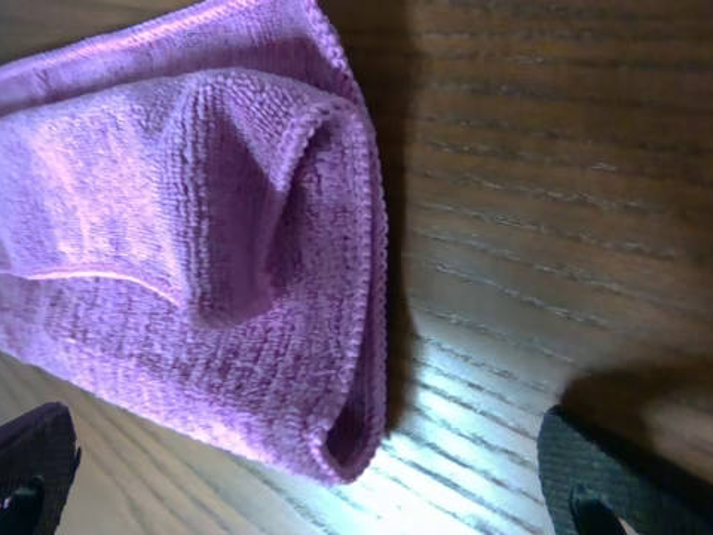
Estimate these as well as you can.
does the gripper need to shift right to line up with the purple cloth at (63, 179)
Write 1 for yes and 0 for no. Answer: 0
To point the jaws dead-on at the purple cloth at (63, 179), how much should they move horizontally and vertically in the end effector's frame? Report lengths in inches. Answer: It's 3.0 in left and 1.3 in up in the gripper's frame.
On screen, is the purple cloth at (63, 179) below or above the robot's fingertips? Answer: In the picture, the purple cloth at (63, 179) is above the robot's fingertips.
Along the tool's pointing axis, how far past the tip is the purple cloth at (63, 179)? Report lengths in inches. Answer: Close to 3.1 in.
